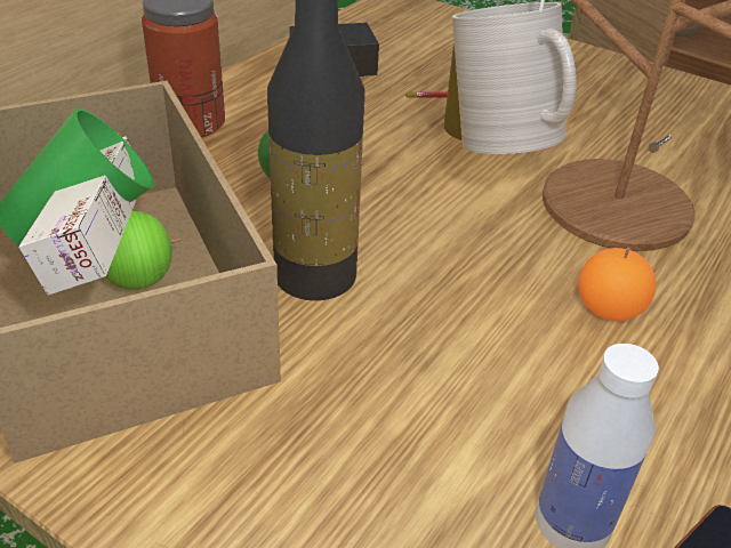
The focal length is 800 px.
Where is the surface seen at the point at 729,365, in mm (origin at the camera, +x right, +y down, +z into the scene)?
(305, 77, 673)

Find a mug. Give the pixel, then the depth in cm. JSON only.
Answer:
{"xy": [513, 78], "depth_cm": 66.1}

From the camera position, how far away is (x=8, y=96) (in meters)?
1.036

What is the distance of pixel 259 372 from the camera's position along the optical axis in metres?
0.621

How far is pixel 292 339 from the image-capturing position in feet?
2.213

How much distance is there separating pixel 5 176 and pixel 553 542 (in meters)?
0.575

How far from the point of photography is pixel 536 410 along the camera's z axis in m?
0.626

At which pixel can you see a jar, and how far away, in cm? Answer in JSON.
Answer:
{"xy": [186, 57], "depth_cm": 84.8}

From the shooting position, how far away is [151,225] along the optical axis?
68.0 centimetres

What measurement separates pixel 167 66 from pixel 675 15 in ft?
1.660

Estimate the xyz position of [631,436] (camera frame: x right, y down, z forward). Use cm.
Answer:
(15.2, 9.3, 46.0)

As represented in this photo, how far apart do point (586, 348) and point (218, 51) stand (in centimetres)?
50.5

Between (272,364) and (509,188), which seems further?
(509,188)

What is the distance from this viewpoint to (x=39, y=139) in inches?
29.18

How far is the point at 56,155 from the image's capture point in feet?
2.115

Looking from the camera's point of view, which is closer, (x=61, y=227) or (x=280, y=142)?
(x=61, y=227)

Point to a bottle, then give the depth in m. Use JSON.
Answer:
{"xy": [599, 451], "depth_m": 0.466}

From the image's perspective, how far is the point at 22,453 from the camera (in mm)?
565

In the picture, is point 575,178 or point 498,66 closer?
point 498,66

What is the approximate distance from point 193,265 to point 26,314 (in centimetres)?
14.8

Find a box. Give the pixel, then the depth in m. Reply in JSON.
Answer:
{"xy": [79, 230], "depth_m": 0.558}
